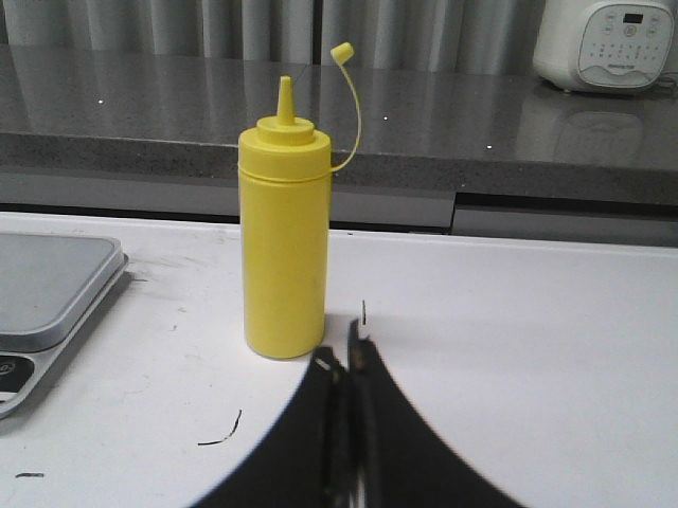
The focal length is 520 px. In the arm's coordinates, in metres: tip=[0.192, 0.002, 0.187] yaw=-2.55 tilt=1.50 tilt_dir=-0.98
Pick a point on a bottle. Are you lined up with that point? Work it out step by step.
Bottle: at (286, 169)
Where the gripper would land if it went straight down: below the image
Error right in the image ~ -0.035 m
Error up in the image ~ 0.220 m
Image right, in the arm's axes = (cos(yaw), sin(yaw)) = (cos(-2.55), sin(-2.55)) = (-0.830, -0.558)
Image up, in the arm's axes = (-sin(yaw), cos(yaw)) = (0.558, -0.830)
Move = error right * image right + error up * image up = -0.035 * (-0.830, -0.558) + 0.220 * (0.558, -0.830) = (0.152, -0.163) m
Target = tip + move = (0.192, 0.002) + (0.152, -0.163) = (0.344, -0.161) m
Length of the move = sqrt(0.152**2 + (-0.163)**2) = 0.223 m
Lined up (within 0.02 m)? 0.223 >= 0.02, so no
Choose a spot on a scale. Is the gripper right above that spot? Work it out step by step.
Scale: at (55, 277)
Where the gripper would land if it went straight down: below the image
Error right in the image ~ -0.223 m
Error up in the image ~ 0.268 m
Image right, in the arm's axes = (cos(yaw), sin(yaw)) = (cos(-2.55), sin(-2.55)) = (-0.830, -0.558)
Image up, in the arm's axes = (-sin(yaw), cos(yaw)) = (0.558, -0.830)
Move = error right * image right + error up * image up = -0.223 * (-0.830, -0.558) + 0.268 * (0.558, -0.830) = (0.335, -0.098) m
Target = tip + move = (0.192, 0.002) + (0.335, -0.098) = (0.527, -0.096) m
Length of the move = sqrt(0.335**2 + (-0.098)**2) = 0.349 m
Lined up (within 0.02 m)? 0.349 >= 0.02, so no
